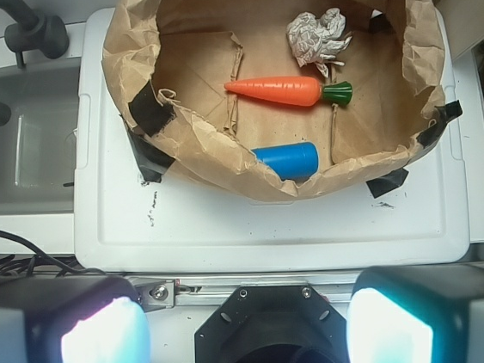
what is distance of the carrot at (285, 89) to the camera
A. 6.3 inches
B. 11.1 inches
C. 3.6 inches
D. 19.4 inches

B.

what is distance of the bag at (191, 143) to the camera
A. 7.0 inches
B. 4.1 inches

A.

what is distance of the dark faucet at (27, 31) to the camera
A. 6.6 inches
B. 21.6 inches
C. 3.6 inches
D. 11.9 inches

D.

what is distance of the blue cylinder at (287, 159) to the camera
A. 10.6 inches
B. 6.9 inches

A.

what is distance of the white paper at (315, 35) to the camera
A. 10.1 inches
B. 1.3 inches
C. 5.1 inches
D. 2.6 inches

A.

